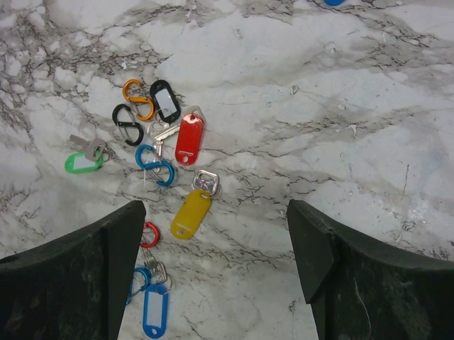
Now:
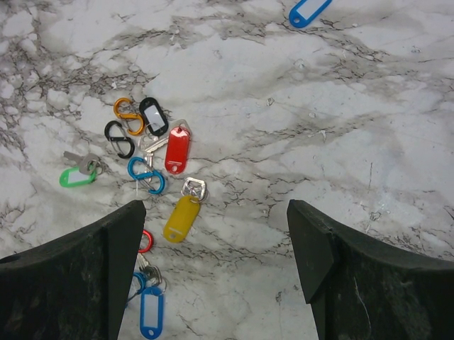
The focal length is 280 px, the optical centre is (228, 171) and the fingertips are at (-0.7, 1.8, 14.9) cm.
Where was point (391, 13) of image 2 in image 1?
out of view
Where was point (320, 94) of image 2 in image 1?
[352, 83]
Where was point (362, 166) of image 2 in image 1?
[397, 168]
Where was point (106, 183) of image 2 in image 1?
[112, 171]
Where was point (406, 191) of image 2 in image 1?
[447, 200]
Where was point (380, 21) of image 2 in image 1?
out of view
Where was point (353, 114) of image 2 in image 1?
[390, 108]
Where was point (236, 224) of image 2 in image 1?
[250, 223]
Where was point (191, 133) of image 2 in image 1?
[204, 122]
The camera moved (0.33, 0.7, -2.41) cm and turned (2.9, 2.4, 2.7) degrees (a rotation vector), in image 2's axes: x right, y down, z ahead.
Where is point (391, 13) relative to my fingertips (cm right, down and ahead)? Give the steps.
In image 1: out of view, so can't triangulate
Depth ≈ 24.9 cm
Right of the camera ≈ 14.7 cm
Down from the camera ≈ -14.2 cm
Offset = (right, down, depth) - fingertips = (14.7, -14.2, 24.9) - (-0.7, 1.8, 14.9) = (15.4, -16.0, 10.0) cm
Would closing now pinch that exact spot? no
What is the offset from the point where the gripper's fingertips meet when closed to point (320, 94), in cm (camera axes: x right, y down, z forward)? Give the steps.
In image 1: (352, 83)
Lens distortion: small
Without the rotation = (352, 83) rotated by (-2.9, -2.4, -2.7) degrees = (333, 94)
Shift in x = 333 - 320 = 13 px
Pixels from centre = 333 - 228 = 105 px
Depth = (focal length × move right - pixels from centre × move ahead) / shift = (280 × 0.33 - 105 × (-2.41)) / 13 = (92.4 - (-253.05)) / 13 = 345.45 / 13 = 26.6 cm
Right of the camera = (x - centre x) × depth / focal length = (320 - 228) × 26.6 / 280 = 8.7 cm
Down from the camera = (y - centre y) × depth / focal length = (94 - 171) × 26.6 / 280 = -7.3 cm
Offset = (right, down, depth) - fingertips = (8.7, -7.3, 26.6) - (-0.7, 1.8, 14.9) = (9.4, -9.1, 11.7) cm
Would closing now pinch that exact spot? no
